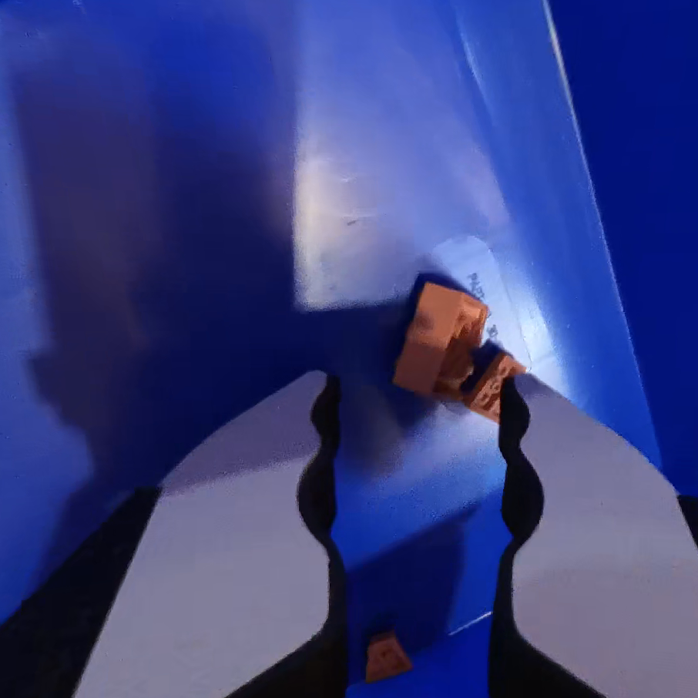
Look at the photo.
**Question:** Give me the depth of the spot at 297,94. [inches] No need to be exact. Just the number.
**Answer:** 5

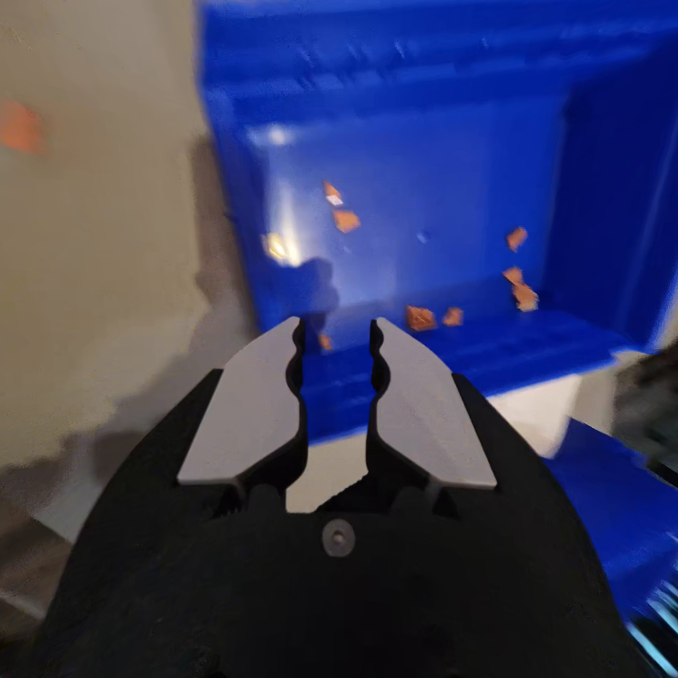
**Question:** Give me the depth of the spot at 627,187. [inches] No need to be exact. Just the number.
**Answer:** 8

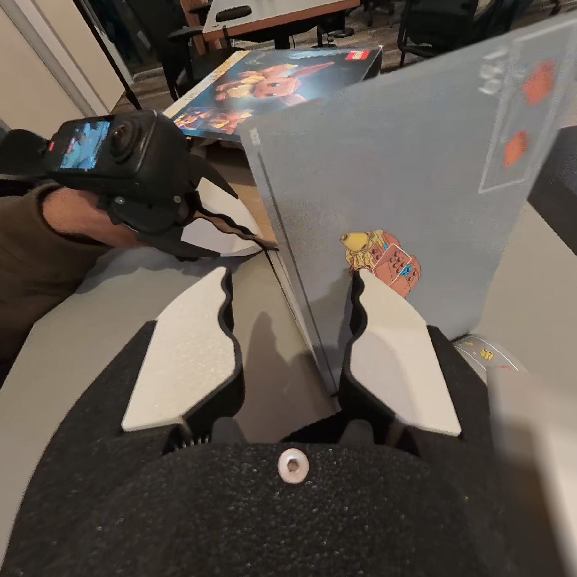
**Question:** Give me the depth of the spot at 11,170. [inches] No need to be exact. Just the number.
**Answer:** 12

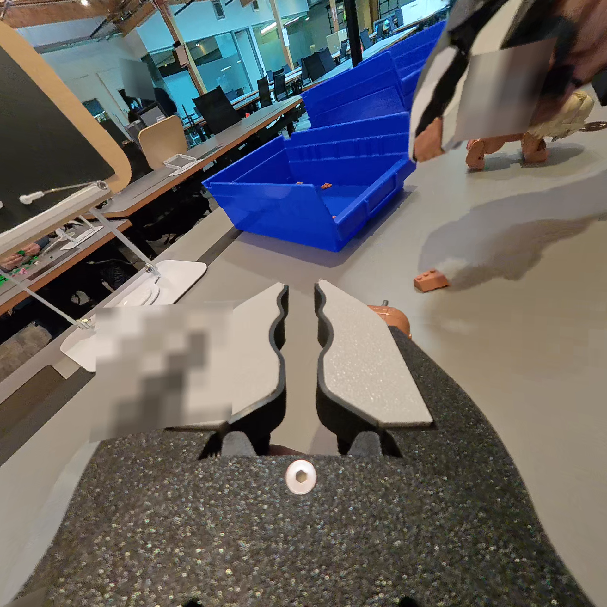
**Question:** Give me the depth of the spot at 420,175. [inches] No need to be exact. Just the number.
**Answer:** 17

